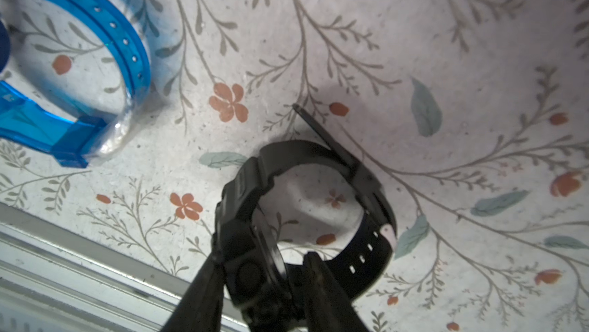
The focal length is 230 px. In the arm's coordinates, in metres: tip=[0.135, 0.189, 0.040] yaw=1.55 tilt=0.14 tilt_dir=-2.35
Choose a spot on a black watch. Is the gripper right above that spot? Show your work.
Black watch: at (240, 249)
Going straight down, the gripper lands at: (271, 212)
Gap right in the picture ≈ -0.008 m
Gap up in the picture ≈ 0.015 m, after correcting for the viewing angle (in raw pixels, the point is below the landing spot)
Picture right, in the arm's axes = (cos(yaw), sin(yaw)) = (cos(1.55), sin(1.55)) = (0.021, 1.000)
Picture up, in the arm's axes = (-sin(yaw), cos(yaw)) = (-1.000, 0.021)
Move = gap right * picture right + gap up * picture up = -0.008 * (0.021, 1.000) + 0.015 * (-1.000, 0.021) = (-0.015, -0.008) m
New position = tip + move = (0.135, 0.189) + (-0.015, -0.008) = (0.120, 0.181) m
Distance to move = sqrt((-0.015)^2 + (-0.008)^2) = 0.017 m
Lined up (within 0.02 m)? 0.017 < 0.02, so yes
